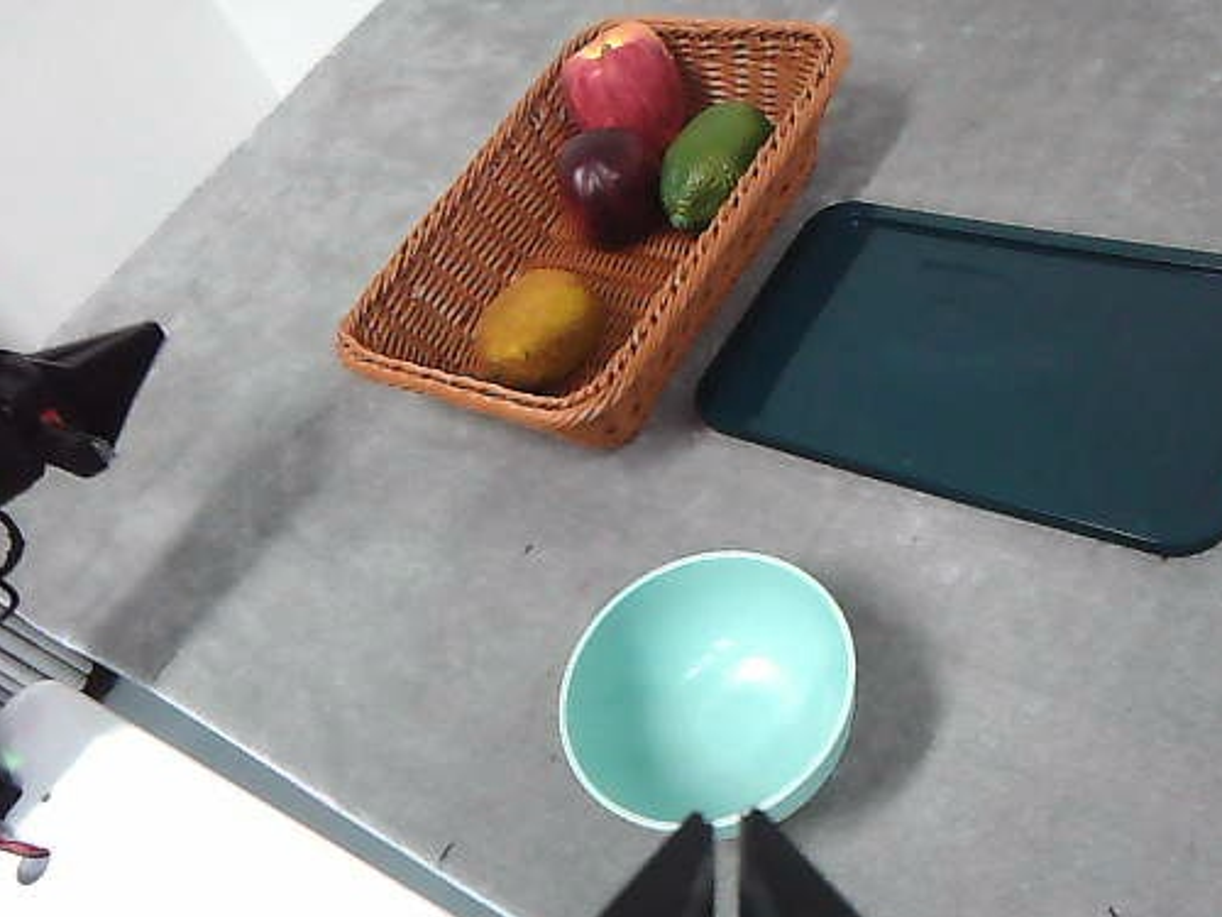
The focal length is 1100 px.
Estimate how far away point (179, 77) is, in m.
1.394
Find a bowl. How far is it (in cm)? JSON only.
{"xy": [707, 685], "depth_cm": 47.7}
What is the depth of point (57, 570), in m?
0.656
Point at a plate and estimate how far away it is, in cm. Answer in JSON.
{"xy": [1020, 370], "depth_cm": 52.3}
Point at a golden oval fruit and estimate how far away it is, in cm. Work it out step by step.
Pixel: (538, 326)
Opposite edges: (500, 294), (574, 368)
Size in pixels = sqrt((574 - 500)**2 + (368 - 294)**2) = 105 px
Real size ~ 5.6 cm
Distance = focal length * real size / size in pixels = 1100 * 5.6 / 105 = 58.7 cm
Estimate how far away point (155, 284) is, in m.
0.792
